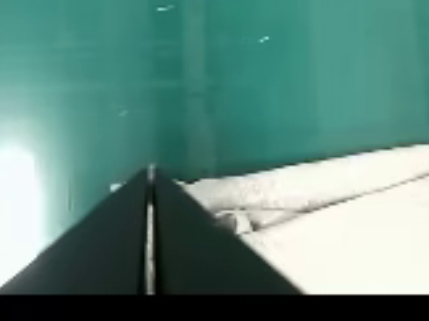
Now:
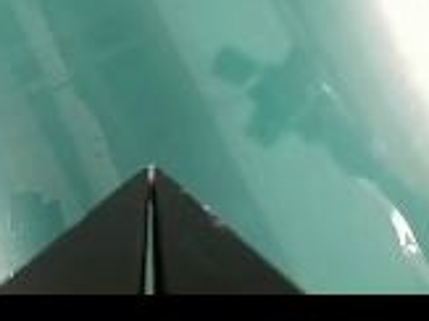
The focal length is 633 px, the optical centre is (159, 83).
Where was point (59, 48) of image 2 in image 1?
[393, 93]
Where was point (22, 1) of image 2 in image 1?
[374, 38]
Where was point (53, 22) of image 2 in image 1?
[396, 67]
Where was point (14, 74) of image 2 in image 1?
[347, 101]
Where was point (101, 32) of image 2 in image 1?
out of view
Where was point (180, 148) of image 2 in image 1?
out of view
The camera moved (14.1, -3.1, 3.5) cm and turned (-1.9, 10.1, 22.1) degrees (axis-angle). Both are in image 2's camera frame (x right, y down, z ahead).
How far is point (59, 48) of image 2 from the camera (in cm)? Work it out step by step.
In image 1: (393, 93)
Lens distortion: small
With the camera's turn undone = (393, 93) rotated by (1.9, -10.1, -22.1) degrees = (259, 8)
Disparity in x = 259 - 59 = 200 px
Pixels from centre = 259 - 159 = 100 px
Depth = (focal length * move right - pixels from centre * move ahead) / disparity = (633 * 14.1 - 100 * 3.5) / 200 = (8925.3 - 350) / 200 = 8575.3 / 200 = 42.9 cm
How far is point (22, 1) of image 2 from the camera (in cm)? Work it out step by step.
In image 1: (374, 38)
Lens distortion: small
With the camera's turn undone = (374, 38) rotated by (1.9, -10.1, -22.1) degrees = (224, -35)
Disparity in x = 224 - 22 = 202 px
Pixels from centre = 224 - 159 = 65 px
Depth = (focal length * move right - pixels from centre * move ahead) / disparity = (633 * 14.1 - 65 * 3.5) / 202 = (8925.3 - 227.5) / 202 = 8697.8 / 202 = 43.1 cm
